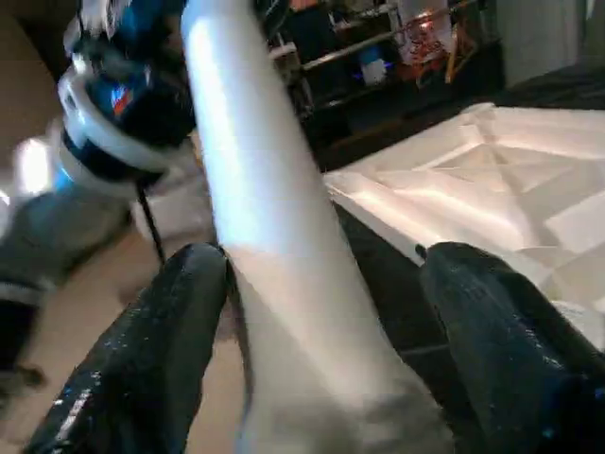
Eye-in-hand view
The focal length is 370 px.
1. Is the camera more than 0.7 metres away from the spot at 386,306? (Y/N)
N
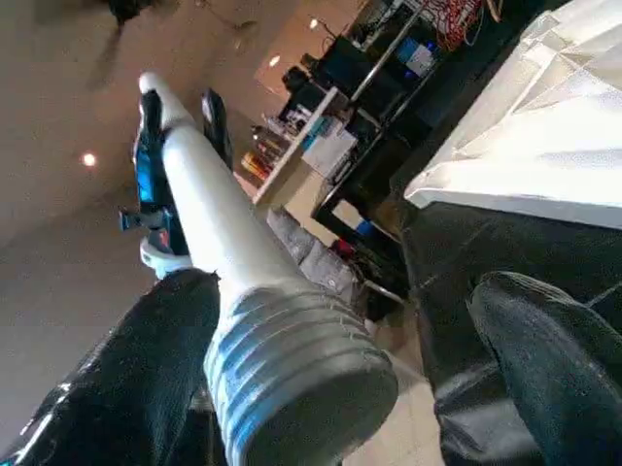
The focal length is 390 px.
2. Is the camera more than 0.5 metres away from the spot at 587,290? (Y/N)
N
